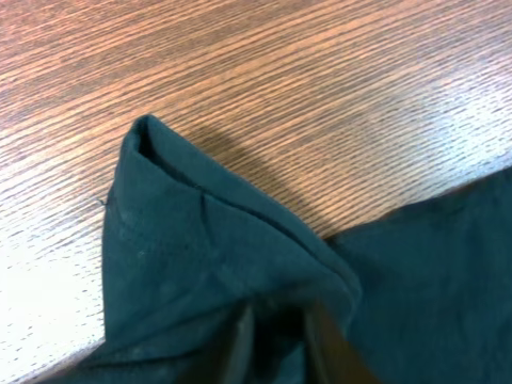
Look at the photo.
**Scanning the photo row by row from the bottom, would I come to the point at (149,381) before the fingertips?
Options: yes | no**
yes

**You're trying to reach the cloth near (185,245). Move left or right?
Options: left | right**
left

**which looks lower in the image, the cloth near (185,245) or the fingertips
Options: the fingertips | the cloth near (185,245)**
the fingertips

